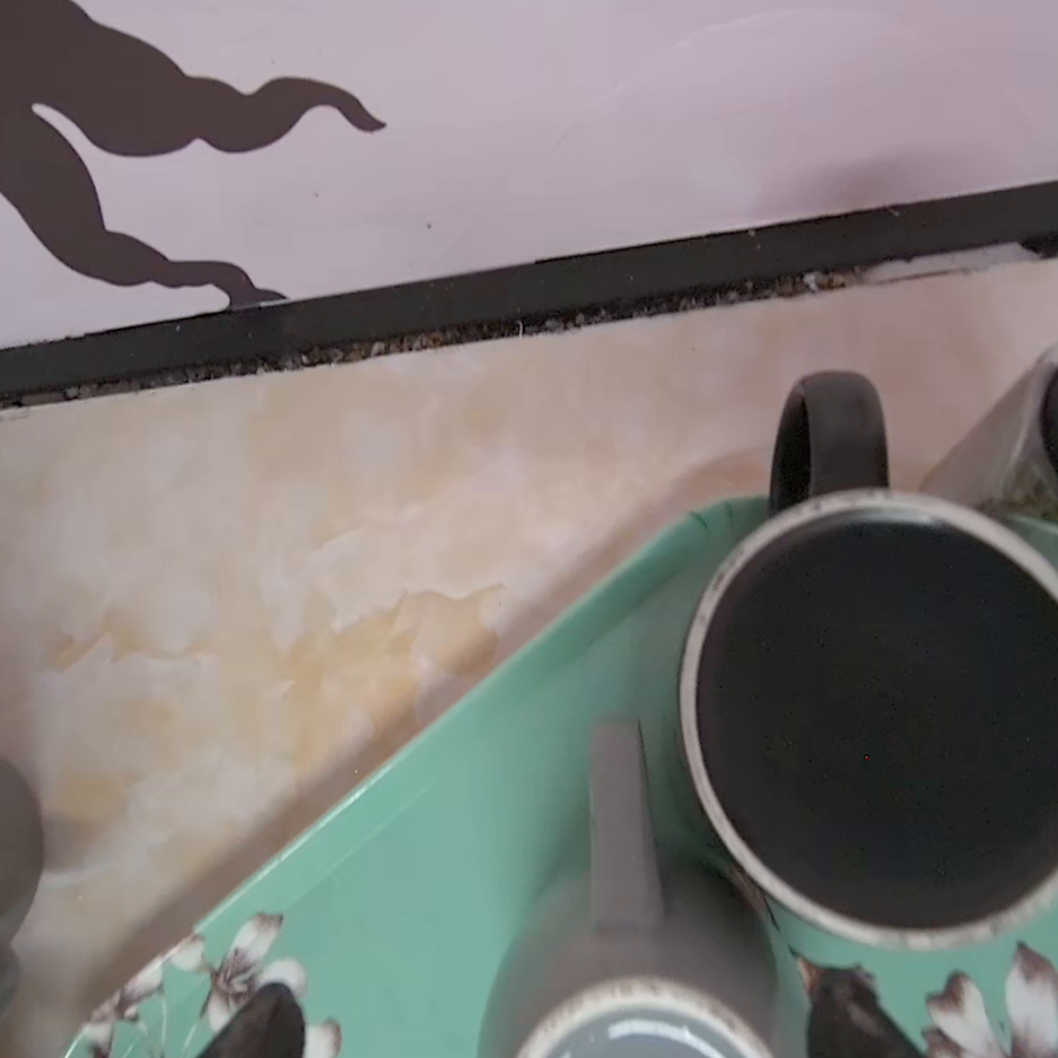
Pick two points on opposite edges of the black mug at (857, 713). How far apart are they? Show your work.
Physical size: about 7.9 cm
Edges: (725, 848), (1026, 543)
Apparent size = sqrt((1026 - 725)^2 + (848 - 543)^2) = 429 px
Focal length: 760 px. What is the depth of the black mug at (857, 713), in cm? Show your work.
Distance = focal length * physical size / apparent size = 760 * 7.9 / 429 = 14.0 cm
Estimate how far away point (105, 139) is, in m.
0.253
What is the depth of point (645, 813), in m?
0.171
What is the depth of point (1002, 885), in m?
0.134
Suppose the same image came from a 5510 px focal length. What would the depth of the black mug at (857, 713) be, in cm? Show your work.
Distance = focal length * physical size / apparent size = 5510 * 7.9 / 429 = 101.5 cm
